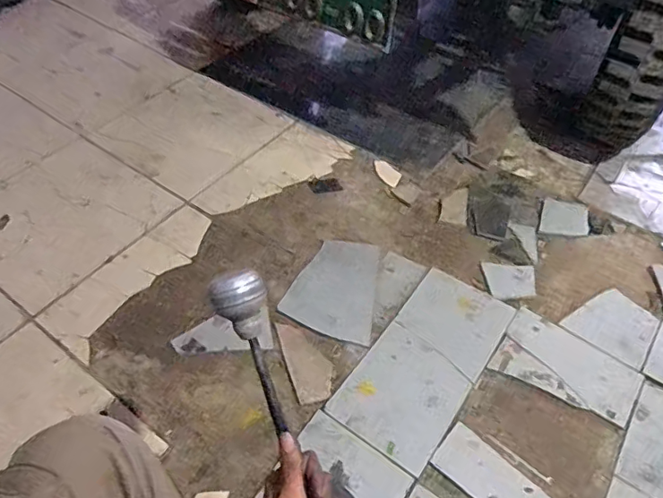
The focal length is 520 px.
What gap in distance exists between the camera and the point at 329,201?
1188 mm

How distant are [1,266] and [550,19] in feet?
4.49

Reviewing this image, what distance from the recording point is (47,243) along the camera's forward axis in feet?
3.53

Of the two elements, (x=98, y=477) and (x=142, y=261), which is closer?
(x=98, y=477)

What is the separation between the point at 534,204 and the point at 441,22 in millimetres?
632

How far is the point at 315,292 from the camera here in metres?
1.04

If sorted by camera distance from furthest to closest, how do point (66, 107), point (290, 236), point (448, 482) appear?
point (66, 107), point (290, 236), point (448, 482)

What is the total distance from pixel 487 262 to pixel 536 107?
530 millimetres

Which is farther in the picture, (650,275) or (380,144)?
(380,144)

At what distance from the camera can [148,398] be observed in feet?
2.90

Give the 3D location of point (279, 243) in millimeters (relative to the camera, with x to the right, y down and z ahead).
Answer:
(-111, -13, 1120)

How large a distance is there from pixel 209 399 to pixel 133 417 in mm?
123

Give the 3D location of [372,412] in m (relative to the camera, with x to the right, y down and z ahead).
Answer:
(0.068, 0.274, 0.867)

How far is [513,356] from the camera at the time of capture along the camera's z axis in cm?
95.4

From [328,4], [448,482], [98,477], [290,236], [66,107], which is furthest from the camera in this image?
[66,107]

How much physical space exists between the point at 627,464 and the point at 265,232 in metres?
0.79

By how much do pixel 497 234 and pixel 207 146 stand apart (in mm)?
730

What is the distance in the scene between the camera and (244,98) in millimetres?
1414

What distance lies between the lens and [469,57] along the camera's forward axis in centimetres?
149.1

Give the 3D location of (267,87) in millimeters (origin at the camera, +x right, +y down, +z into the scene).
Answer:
(-191, -482, 1543)

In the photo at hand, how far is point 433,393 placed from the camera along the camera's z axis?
905 mm

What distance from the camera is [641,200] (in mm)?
1216

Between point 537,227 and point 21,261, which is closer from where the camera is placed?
point 21,261
